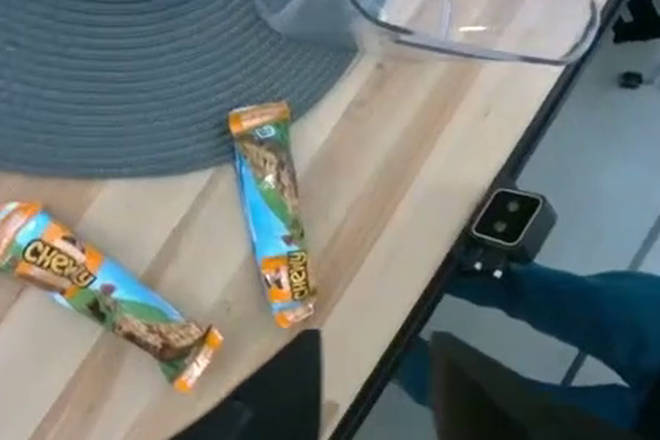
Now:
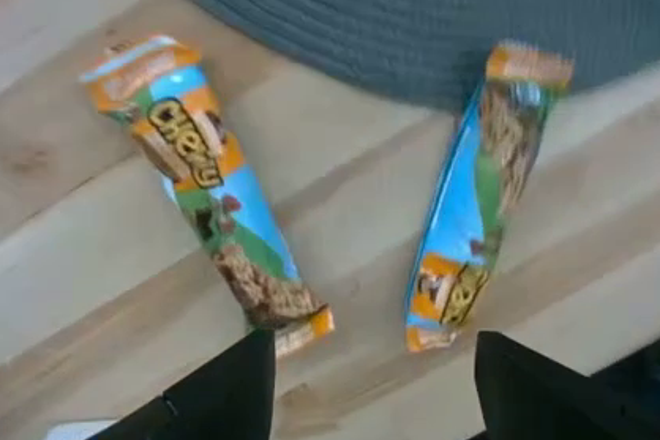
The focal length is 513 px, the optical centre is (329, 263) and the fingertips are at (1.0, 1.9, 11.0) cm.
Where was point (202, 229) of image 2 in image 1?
[97, 315]
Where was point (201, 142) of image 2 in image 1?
[68, 259]
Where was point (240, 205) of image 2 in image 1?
[116, 287]
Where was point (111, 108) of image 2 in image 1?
out of view
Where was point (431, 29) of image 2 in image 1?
[187, 119]
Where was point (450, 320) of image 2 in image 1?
[300, 295]
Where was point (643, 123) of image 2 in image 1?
[356, 112]
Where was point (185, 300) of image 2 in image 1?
[110, 371]
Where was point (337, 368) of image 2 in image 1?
[249, 365]
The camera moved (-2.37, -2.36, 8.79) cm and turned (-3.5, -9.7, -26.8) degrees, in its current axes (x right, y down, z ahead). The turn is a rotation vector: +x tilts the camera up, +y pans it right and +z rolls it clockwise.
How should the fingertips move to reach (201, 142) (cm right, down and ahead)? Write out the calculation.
In image 1: (68, 259)
Lens distortion: small
Without the rotation = (68, 259) rotated by (3.5, 9.7, 26.8) degrees = (199, 138)
Disparity in y = 138 - 142 = -4 px, too small to triangulate
Depth by eye ≈ 17.9 cm
Right of the camera = (x - centre x) · depth / focal length = (201 - 329) · 17.9 / 513 = -4.5 cm
Down from the camera = (y - centre y) · depth / focal length = (142 - 263) · 17.9 / 513 = -4.2 cm
Offset = (right, down, depth) - fingertips = (-4.5, -4.2, 17.9) - (1.0, 1.9, 11.0) = (-5.5, -6.1, 6.9) cm
Would the fingertips close on that exact spot? no
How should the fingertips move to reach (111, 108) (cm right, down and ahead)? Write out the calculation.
In image 1: out of view, so can't triangulate
Depth by eye ≈ 17.5 cm
Right of the camera = (x - centre x) · depth / focal length = (111 - 329) · 17.5 / 513 = -7.4 cm
Down from the camera = (y - centre y) · depth / focal length = (108 - 263) · 17.5 / 513 = -5.3 cm
Offset = (right, down, depth) - fingertips = (-7.4, -5.3, 17.5) - (1.0, 1.9, 11.0) = (-8.4, -7.2, 6.5) cm
Would the fingertips close on that exact spot? no
